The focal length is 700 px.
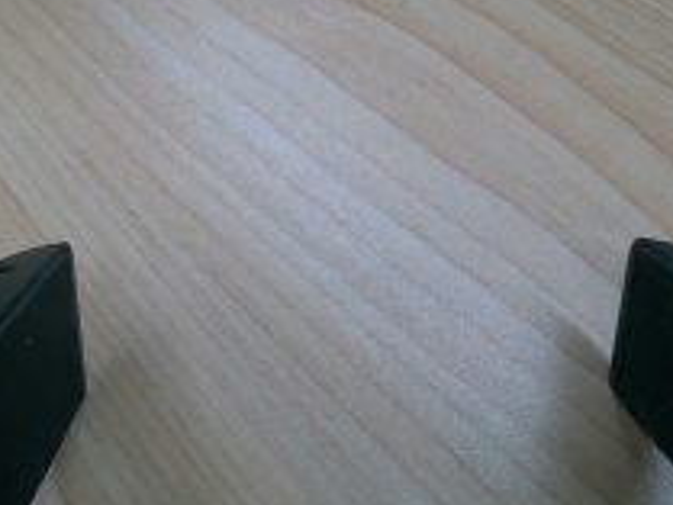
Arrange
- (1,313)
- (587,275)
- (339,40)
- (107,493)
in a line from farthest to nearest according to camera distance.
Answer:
(339,40) > (587,275) > (107,493) > (1,313)

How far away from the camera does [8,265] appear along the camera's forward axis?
0.08m

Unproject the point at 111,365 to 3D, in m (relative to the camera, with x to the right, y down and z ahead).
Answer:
(-0.033, 0.017, 0.102)

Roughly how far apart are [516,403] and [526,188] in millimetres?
38

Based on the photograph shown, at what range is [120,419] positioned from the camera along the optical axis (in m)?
0.10

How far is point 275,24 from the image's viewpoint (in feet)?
0.44

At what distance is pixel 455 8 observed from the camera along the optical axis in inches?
5.52

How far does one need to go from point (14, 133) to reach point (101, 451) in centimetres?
6.0

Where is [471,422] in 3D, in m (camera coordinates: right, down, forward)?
(0.019, 0.024, 0.102)

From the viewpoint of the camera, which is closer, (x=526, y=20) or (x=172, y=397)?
(x=172, y=397)

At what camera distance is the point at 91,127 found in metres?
0.12

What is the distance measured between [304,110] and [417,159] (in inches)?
0.87

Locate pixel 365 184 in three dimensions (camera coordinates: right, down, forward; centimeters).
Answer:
(0.5, -1.2, 11.9)

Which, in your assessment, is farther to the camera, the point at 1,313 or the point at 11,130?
the point at 11,130

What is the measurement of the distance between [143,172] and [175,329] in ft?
0.10

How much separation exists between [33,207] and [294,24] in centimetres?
6.1

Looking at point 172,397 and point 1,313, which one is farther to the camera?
point 172,397

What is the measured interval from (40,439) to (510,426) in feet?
0.21

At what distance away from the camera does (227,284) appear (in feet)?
0.36

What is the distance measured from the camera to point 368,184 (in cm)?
11.9

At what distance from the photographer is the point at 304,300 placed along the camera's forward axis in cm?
10.9

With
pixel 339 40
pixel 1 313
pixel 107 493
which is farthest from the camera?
pixel 339 40

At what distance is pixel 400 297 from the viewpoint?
11.0 centimetres
